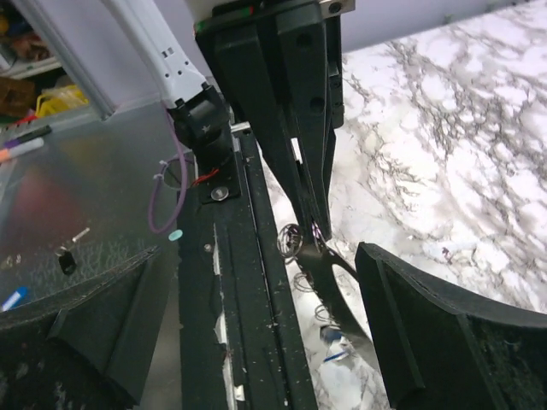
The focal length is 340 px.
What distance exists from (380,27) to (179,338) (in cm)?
78.2

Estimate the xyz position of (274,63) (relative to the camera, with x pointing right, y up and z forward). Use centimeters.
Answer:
(-0.1, 7.1, 16.5)

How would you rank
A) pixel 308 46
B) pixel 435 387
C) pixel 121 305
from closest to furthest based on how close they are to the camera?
pixel 435 387, pixel 121 305, pixel 308 46

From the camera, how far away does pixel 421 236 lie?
17.90 inches

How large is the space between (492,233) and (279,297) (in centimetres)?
29.3

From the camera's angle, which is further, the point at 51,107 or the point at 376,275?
the point at 51,107

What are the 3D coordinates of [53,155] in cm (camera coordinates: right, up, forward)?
(-49.6, 11.5, 73.8)

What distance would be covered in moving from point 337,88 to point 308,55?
5.0cm

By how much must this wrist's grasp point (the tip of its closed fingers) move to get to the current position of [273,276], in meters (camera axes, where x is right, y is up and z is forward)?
(0.003, -0.077, 0.319)

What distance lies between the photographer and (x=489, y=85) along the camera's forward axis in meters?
0.601

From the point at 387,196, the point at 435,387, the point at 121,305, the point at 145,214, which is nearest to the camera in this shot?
the point at 435,387

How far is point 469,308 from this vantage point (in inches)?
2.87

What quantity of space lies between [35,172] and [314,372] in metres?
0.703

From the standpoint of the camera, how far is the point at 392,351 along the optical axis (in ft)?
0.341

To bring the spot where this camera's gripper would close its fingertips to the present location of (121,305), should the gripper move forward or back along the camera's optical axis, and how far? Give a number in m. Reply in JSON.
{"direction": "back", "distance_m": 0.049}

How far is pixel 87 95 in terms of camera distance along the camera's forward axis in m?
0.741

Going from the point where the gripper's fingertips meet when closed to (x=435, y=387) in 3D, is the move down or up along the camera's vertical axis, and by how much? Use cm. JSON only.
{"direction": "down", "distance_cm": 2.2}

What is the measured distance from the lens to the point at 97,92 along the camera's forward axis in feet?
2.447

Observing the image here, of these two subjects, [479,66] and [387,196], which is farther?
[479,66]

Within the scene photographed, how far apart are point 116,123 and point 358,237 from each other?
0.610 meters

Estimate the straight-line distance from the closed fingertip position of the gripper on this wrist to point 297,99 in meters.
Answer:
0.078

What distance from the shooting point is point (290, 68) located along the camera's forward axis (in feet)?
0.522

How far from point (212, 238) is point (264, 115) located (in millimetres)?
369

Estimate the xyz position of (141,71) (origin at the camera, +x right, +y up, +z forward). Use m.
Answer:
(-0.308, 0.311, 0.759)

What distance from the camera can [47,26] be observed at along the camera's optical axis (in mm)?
626

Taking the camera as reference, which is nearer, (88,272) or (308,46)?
(308,46)

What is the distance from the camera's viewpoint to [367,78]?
68.3cm
